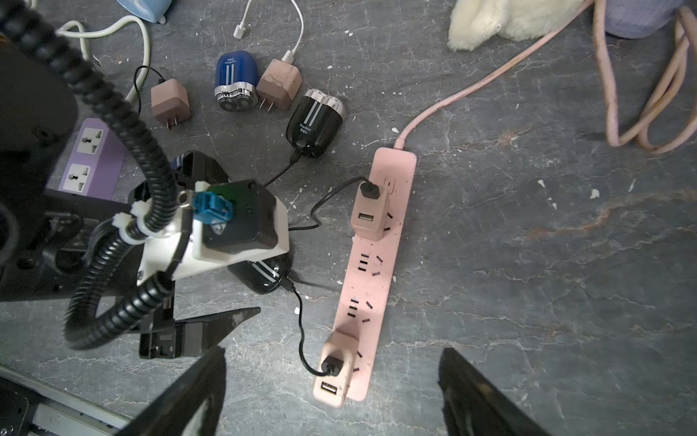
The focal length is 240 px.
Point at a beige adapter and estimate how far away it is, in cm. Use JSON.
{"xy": [330, 388], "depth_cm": 18.8}
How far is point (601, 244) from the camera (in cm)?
24.0
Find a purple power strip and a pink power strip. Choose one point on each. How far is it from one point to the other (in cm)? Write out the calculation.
Purple power strip: at (93, 170), depth ≈ 31.5 cm
Pink power strip: at (374, 255), depth ≈ 24.3 cm
Gap across the image ≈ 36.4 cm
Depth gap = 31.5 - 24.3 = 7.2 cm
Distance = √(gap across the image² + depth gap²) = √(36.4² + 7.2²) = 37.1 cm
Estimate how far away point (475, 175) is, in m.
0.271
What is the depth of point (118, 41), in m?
0.398
